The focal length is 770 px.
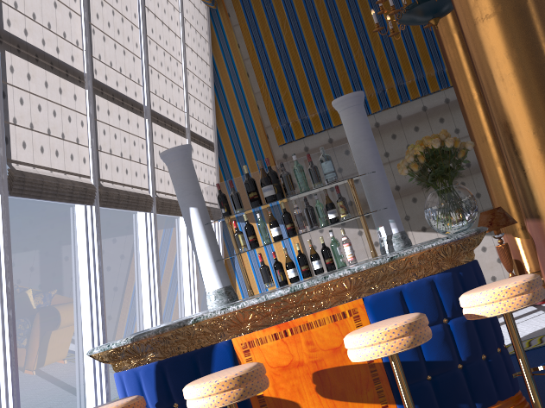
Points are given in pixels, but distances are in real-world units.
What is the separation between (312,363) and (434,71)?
23.4 ft

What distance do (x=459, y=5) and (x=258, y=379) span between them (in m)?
2.33

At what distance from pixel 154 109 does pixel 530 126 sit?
486cm

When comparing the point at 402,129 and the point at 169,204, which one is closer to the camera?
the point at 169,204

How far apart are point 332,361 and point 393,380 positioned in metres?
0.33

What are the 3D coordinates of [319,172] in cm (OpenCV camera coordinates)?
(32, -22, 533)

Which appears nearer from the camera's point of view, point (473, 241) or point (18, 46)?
point (473, 241)

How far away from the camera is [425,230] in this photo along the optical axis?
10.3 meters

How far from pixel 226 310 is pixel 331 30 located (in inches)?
288

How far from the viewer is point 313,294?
384 centimetres

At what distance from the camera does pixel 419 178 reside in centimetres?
415

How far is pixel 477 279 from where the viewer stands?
409cm

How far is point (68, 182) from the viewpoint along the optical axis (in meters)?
5.74

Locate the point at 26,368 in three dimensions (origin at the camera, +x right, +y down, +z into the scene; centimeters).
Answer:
(-813, 544, 2495)

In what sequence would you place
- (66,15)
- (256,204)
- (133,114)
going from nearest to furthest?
(256,204)
(66,15)
(133,114)

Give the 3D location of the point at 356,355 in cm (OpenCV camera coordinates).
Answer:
(37, 67, 335)

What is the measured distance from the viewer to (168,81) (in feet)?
28.6

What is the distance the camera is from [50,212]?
2722 centimetres

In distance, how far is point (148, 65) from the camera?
8.04 meters

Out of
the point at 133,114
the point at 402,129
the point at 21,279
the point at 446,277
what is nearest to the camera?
the point at 446,277

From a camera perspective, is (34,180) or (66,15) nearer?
(34,180)

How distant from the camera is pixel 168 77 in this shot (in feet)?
28.7

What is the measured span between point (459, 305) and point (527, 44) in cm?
140
